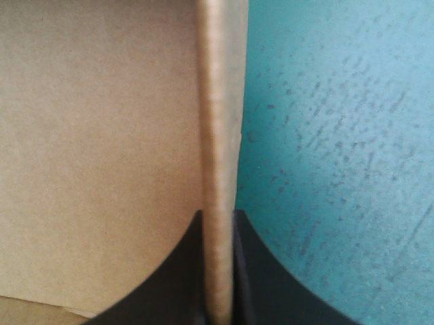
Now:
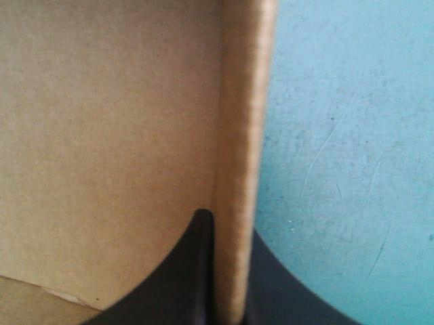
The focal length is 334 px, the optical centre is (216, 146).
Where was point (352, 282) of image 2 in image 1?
out of view
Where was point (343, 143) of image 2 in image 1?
out of view
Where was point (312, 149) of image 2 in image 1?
out of view
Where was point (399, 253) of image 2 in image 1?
out of view
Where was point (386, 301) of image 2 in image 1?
out of view
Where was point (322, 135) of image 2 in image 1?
out of view
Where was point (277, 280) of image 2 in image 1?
on the gripper
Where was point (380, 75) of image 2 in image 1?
out of view
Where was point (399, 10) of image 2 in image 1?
out of view
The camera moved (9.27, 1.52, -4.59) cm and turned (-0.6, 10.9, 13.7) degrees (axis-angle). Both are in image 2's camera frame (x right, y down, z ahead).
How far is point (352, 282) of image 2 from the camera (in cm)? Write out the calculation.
Match in image 1: out of view, so can't triangulate
Estimated depth: about 26.7 cm
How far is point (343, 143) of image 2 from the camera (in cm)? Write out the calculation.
Match in image 1: out of view, so can't triangulate
Estimated depth: about 27.0 cm
